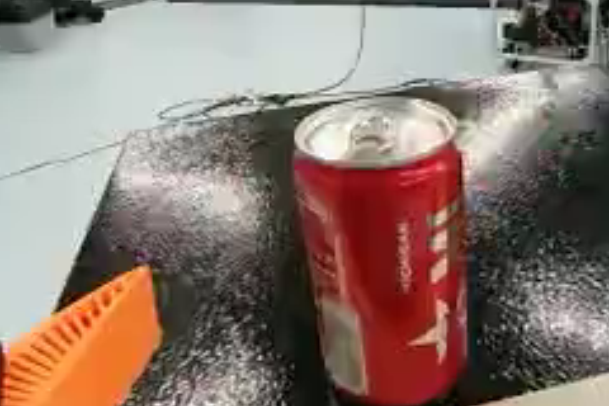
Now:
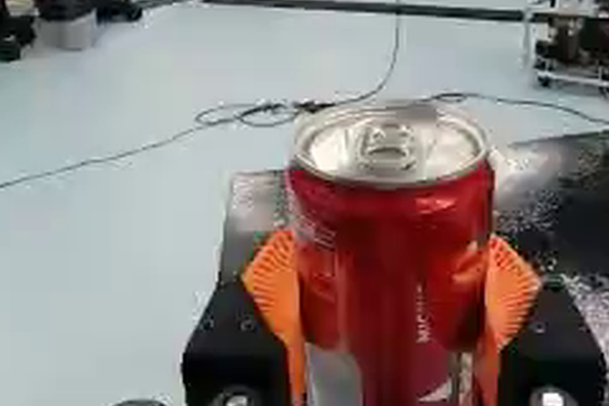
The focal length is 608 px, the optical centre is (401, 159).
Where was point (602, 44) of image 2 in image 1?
[570, 23]
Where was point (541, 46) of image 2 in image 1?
[509, 29]
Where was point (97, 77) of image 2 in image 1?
[56, 79]
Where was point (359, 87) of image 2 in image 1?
[325, 77]
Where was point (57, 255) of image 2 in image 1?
[8, 258]
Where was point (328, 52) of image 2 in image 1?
[295, 44]
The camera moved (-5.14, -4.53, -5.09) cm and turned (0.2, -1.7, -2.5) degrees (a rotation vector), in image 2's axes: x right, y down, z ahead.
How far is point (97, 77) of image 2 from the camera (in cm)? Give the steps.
Same point in image 1: (56, 79)
Lens distortion: small
Without the rotation = (56, 79) rotated by (-0.2, 1.7, 2.5) degrees = (83, 68)
Disparity in x = 83 − 97 = -14 px
Pixels from centre = 83 − 401 = -318 px
Depth = (focal length × move right − pixels from centre × move ahead) ÷ disparity = (608 × (-5.14) − (-318) × (-5.09)) ÷ (-14) = (-3125.12 − 1618.62) ÷ (-14) = -4743.74 ÷ (-14) = 338.8 cm
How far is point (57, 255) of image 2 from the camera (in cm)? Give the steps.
Same point in image 1: (8, 258)
Lens distortion: small
Without the rotation = (8, 258) rotated by (-0.2, 1.7, 2.5) degrees = (29, 242)
Disparity in x = 29 − 57 = -28 px
Pixels from centre = 29 − 401 = -372 px
Depth = (focal length × move right − pixels from centre × move ahead) ÷ disparity = (608 × (-5.14) − (-372) × (-5.09)) ÷ (-28) = (-3125.12 − 1893.48) ÷ (-28) = -5018.6 ÷ (-28) = 179.2 cm
